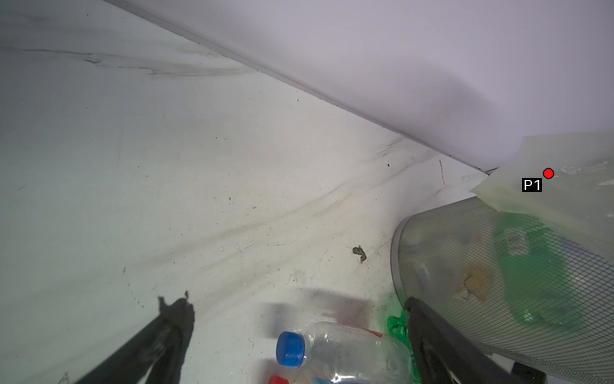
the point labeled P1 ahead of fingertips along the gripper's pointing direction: 14.5 centimeters.
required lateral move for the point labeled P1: Right.
